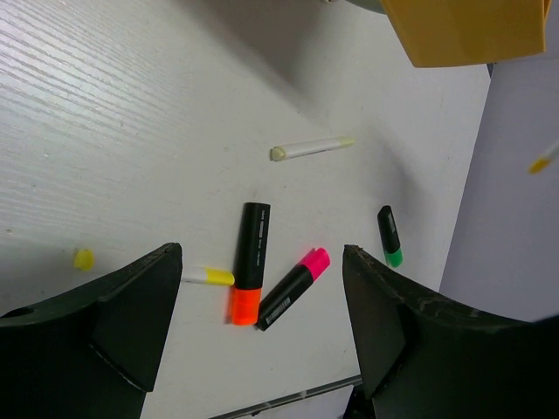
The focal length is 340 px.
depth of pixel (486, 182)
Answer: 802 mm.
Is it the case that pixel (419, 387) is closer to the camera than pixel (246, 108)? Write 1 for yes and 0 for no.
Answer: 1
If I'm looking through this camera, how far away is pixel (91, 322)?
Answer: 77 mm.
Can you tell how far pixel (100, 383) is from the camera?
Answer: 82 mm.
